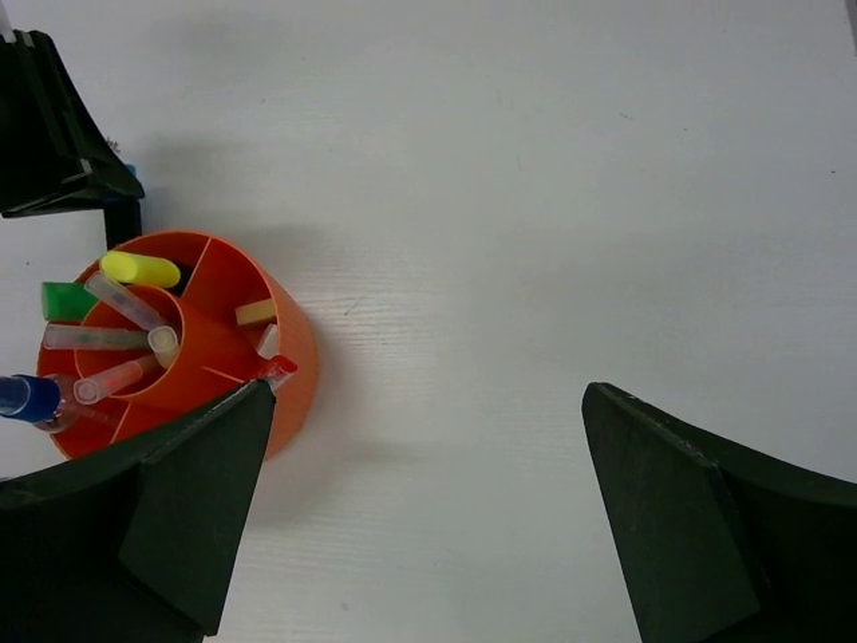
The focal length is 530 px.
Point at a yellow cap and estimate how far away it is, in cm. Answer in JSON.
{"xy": [129, 268], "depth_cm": 27.4}
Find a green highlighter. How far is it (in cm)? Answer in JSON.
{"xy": [67, 302], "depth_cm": 30.1}
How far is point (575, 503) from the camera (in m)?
0.33
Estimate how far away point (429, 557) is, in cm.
33.5
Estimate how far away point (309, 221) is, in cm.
41.4
